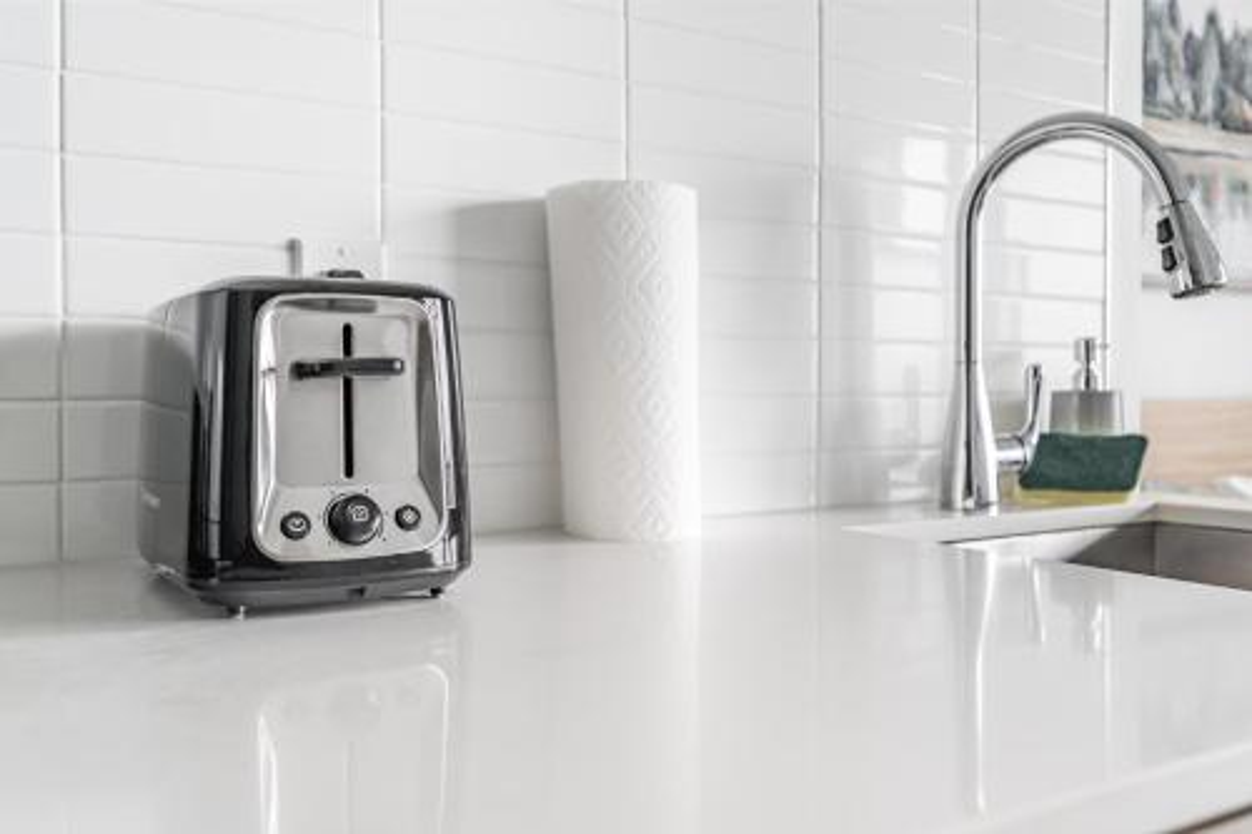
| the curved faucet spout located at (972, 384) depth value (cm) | 164.5 |
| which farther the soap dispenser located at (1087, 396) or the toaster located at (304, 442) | soap dispenser |
